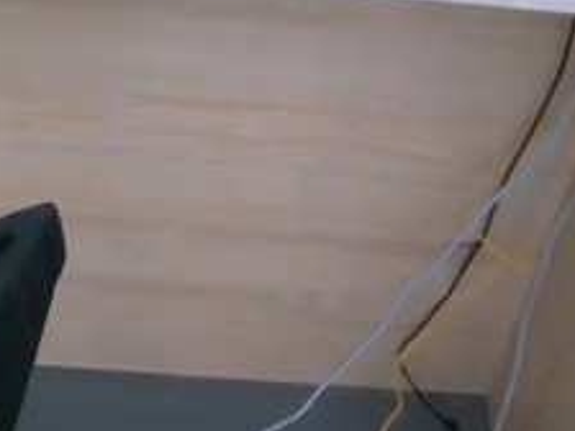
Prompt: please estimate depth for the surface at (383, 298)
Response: about 116.1 cm

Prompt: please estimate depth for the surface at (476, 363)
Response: about 124.2 cm

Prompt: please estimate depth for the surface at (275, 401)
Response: about 127.8 cm

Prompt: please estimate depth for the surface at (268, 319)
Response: about 120.6 cm

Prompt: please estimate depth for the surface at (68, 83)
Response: about 95.4 cm

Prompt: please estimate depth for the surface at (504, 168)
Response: about 99.4 cm

